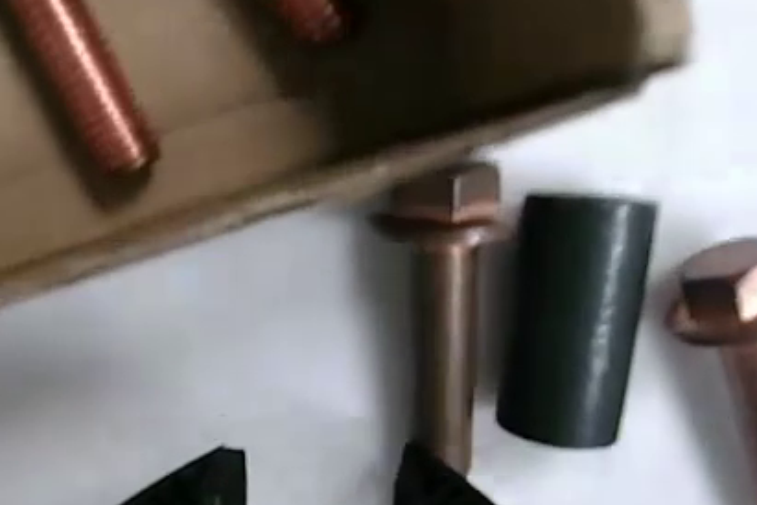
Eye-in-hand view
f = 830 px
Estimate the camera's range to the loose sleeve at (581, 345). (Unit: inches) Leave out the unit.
4.5

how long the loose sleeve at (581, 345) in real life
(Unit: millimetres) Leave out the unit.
35

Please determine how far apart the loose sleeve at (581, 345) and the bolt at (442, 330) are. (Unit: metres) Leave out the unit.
0.019

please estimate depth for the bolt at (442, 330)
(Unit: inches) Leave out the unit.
4.7

